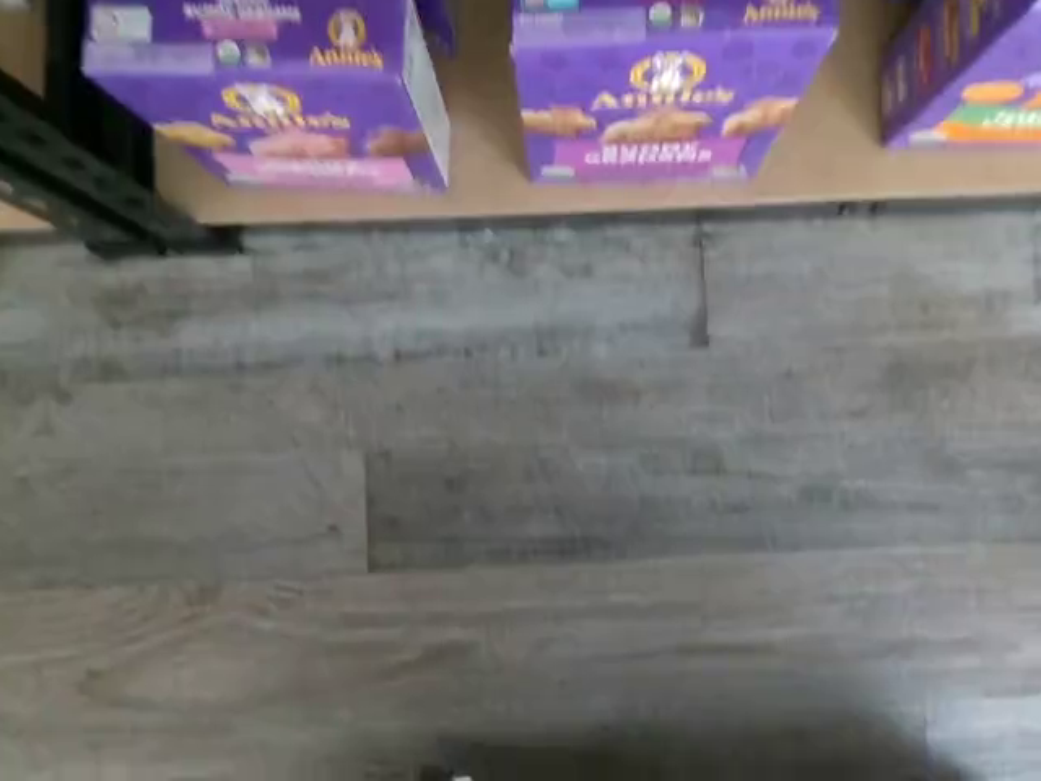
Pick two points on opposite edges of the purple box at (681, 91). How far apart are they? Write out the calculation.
True span ~ 13.6 cm
Endpoints: (519, 91), (804, 91)
Span in the image = 804 - 519 = 285 px
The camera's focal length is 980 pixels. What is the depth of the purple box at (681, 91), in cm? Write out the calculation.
Distance from the camera = focal length * true span / span in the image = 980 * 13.6 / 285 = 46.8 cm
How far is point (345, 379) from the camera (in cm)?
68.2
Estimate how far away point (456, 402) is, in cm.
67.7
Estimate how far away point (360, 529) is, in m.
0.672
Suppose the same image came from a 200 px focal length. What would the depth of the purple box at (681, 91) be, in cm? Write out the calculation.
Distance from the camera = focal length * true span / span in the image = 200 * 13.6 / 285 = 9.5 cm
